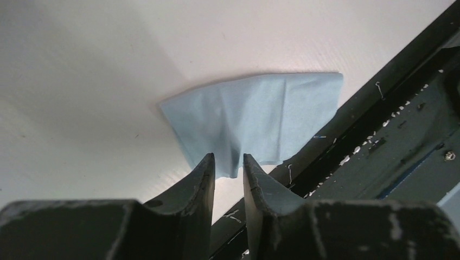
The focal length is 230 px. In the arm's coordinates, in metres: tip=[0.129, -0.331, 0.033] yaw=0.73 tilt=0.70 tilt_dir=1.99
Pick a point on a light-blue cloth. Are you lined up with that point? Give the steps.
Light-blue cloth: pixel (256, 116)
Going straight down, the gripper lands at: (222, 150)
Offset right in the picture ≈ 0.025 m
Offset up in the picture ≈ 0.023 m
Picture right, in the arm's axes = (cos(yaw), sin(yaw)) = (cos(0.73), sin(0.73)) = (0.745, 0.667)
Picture up, in the arm's axes = (-sin(yaw), cos(yaw)) = (-0.667, 0.745)
Move = offset right * picture right + offset up * picture up = 0.025 * (0.745, 0.667) + 0.023 * (-0.667, 0.745) = (0.003, 0.034) m
New position = tip + move = (0.129, -0.331) + (0.003, 0.034) = (0.132, -0.297) m
Length of the move = sqrt(0.003^2 + 0.034^2) = 0.034 m
Lined up (within 0.02 m)? 0.034 >= 0.02, so no
